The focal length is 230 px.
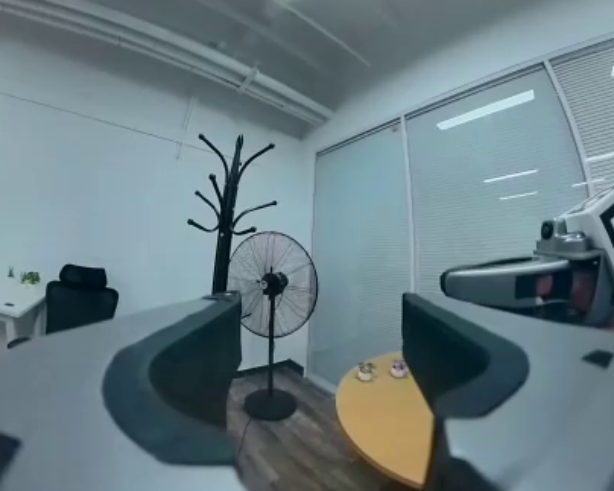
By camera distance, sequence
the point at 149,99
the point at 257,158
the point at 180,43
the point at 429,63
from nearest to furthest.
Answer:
the point at 180,43, the point at 429,63, the point at 149,99, the point at 257,158

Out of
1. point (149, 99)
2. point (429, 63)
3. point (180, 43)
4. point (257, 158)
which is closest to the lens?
point (180, 43)

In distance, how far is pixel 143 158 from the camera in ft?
5.280

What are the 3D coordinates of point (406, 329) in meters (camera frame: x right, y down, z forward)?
(0.040, 0.036, 0.091)

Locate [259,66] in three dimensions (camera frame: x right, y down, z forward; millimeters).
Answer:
(-557, -1881, 1941)

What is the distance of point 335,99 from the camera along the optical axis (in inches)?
85.70

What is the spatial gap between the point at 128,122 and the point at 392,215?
231.6cm

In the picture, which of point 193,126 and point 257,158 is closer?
point 193,126

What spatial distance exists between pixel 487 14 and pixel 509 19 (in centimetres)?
20.9

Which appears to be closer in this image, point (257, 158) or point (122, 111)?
point (122, 111)

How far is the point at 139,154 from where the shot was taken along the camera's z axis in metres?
1.582

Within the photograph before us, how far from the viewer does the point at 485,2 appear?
2.729 feet

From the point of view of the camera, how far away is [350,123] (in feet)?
6.546

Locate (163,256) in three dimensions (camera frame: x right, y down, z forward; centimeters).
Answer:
(-117.9, 12.9, 177.0)

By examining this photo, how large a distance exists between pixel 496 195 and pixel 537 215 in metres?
0.266

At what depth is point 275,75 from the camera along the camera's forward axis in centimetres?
207.5

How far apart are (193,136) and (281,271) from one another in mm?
1477

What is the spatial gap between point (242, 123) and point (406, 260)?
2075 millimetres

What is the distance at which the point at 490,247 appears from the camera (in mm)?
1127

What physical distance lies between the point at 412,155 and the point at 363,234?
2.435 feet

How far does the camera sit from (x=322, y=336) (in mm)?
2175

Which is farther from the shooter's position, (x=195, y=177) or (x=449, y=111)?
(x=195, y=177)

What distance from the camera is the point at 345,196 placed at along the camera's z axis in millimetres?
2018
